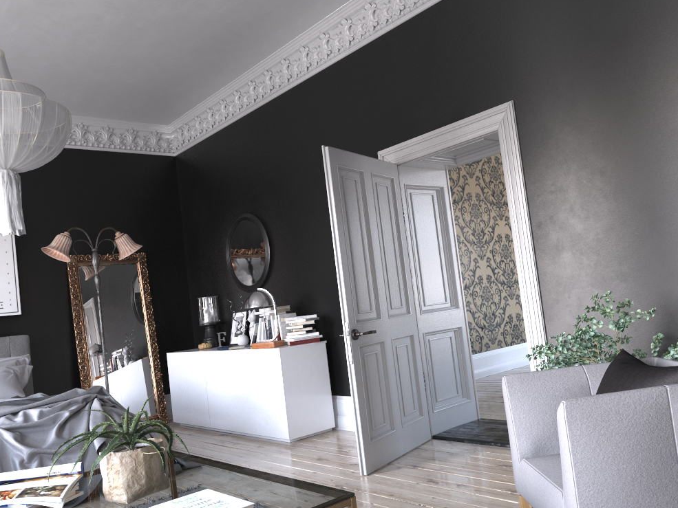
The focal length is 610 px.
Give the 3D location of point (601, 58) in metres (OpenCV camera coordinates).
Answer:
(1.68, -1.25, 3.94)

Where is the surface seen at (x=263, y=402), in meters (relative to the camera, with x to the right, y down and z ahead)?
(-0.72, 1.43, 5.83)

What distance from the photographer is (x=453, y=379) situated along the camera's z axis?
5517mm

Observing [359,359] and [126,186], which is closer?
[359,359]

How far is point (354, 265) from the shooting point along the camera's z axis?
4529mm

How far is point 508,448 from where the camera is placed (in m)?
4.58

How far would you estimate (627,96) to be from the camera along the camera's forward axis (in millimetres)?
3828

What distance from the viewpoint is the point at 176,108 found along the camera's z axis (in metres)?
7.69

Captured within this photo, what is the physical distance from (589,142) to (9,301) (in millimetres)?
6144

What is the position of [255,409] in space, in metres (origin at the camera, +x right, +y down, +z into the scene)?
(-0.82, 1.53, 5.96)

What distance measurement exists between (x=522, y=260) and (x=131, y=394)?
5.16 m

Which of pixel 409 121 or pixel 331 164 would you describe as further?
pixel 409 121

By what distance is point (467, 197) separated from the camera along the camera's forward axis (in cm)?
879

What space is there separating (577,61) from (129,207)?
5.81 m

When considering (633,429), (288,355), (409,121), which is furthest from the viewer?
(288,355)

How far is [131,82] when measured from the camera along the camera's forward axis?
6.74 m

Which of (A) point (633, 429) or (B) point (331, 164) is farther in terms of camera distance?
(B) point (331, 164)

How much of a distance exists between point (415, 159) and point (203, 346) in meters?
3.53

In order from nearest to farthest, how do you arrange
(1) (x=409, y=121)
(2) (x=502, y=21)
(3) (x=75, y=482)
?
1. (3) (x=75, y=482)
2. (2) (x=502, y=21)
3. (1) (x=409, y=121)

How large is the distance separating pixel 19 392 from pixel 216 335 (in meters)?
2.24

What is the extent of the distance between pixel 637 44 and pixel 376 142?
2.30 m

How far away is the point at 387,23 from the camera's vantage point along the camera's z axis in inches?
209

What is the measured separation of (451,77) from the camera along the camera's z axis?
15.9 feet
